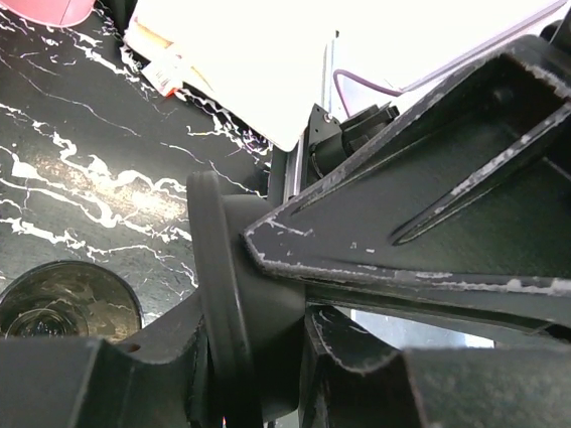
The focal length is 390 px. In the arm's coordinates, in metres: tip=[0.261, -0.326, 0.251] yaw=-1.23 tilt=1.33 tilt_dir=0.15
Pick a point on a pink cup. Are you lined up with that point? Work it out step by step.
Pink cup: at (57, 4)
Where the gripper would land if lowered straight down: (263, 278)
Error right in the image ≈ -0.084 m
Error up in the image ≈ 0.280 m
Image right, in the arm's axes = (cos(yaw), sin(yaw)) = (cos(-1.23), sin(-1.23)) = (0.334, -0.942)
Image up, in the arm's axes = (-sin(yaw), cos(yaw)) = (0.942, 0.334)
Move = error right × image right + error up × image up = -0.084 × (0.334, -0.942) + 0.280 × (0.942, 0.334) = (0.236, 0.173) m
Goal = tip + move = (0.261, -0.326) + (0.236, 0.173) = (0.497, -0.153) m
Distance to move = √(0.236² + 0.173²) = 0.293 m
Lined up (within 0.02 m)? 0.293 ≥ 0.02, so no
